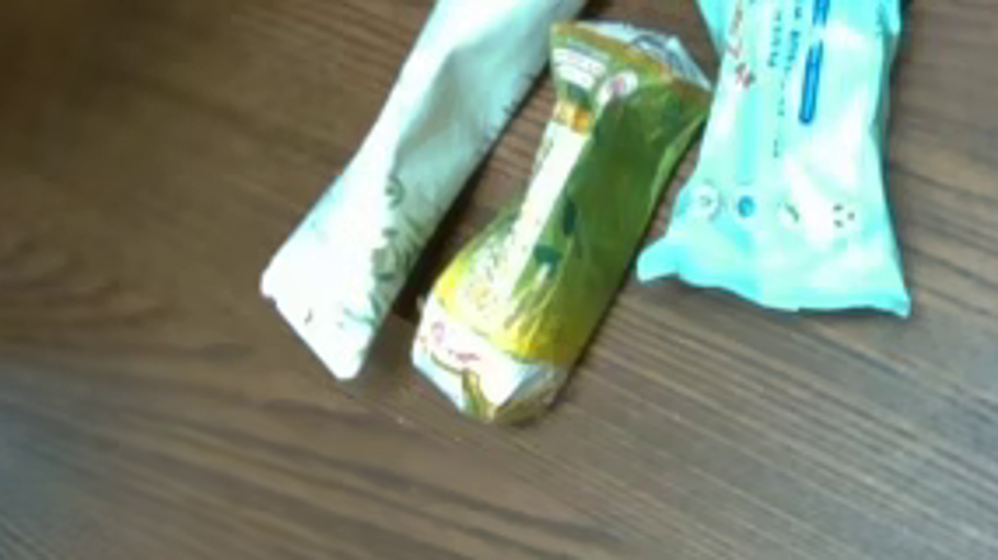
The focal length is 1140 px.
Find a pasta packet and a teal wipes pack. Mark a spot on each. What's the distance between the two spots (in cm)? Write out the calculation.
Pasta packet: at (534, 281), depth ≈ 37.0 cm
Teal wipes pack: at (782, 229), depth ≈ 35.9 cm
Gap in the image plane ≈ 8.0 cm
Depth gap = 37.0 - 35.9 = 1.1 cm
Distance = sqrt(gap in the image plane^2 + depth gap^2) = sqrt(8.0^2 + 1.1^2) = 8.1 cm
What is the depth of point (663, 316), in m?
0.401
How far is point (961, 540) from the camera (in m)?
0.351
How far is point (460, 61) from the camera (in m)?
0.390
